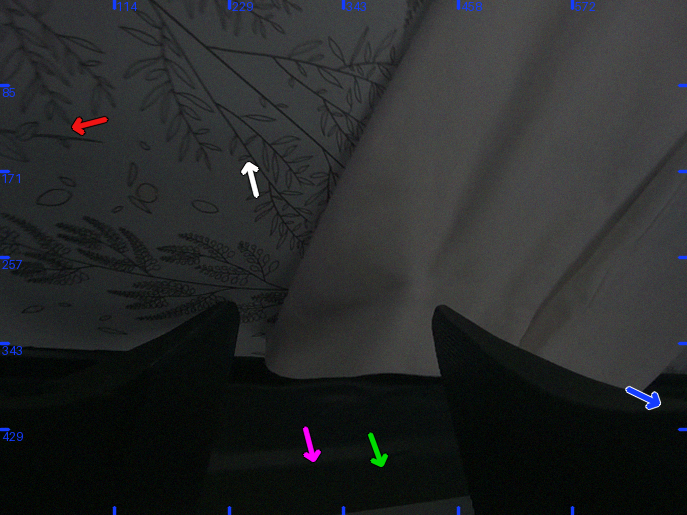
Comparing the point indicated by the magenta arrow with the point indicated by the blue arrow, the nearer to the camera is the point indicated by the blue arrow.
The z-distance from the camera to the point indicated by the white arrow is 4.9 in.
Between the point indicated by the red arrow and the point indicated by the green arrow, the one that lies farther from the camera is the point indicated by the green arrow.
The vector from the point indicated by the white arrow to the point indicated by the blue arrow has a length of 4.3 in.
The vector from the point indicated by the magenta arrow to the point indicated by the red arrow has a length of 7.7 in.
